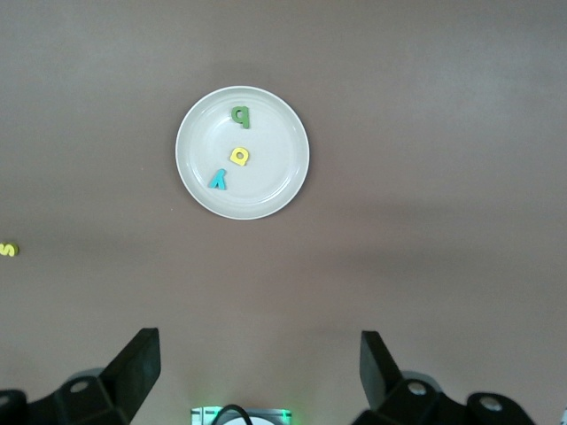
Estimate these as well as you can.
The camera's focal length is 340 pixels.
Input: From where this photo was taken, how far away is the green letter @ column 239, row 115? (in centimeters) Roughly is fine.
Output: 51
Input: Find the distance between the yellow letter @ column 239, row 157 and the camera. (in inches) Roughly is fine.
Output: 21
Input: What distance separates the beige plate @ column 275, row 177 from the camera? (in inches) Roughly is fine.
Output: 21
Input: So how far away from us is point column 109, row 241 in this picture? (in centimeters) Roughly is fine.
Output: 56
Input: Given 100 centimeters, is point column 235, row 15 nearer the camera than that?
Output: Yes.
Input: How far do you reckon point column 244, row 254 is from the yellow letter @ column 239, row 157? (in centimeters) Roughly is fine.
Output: 16
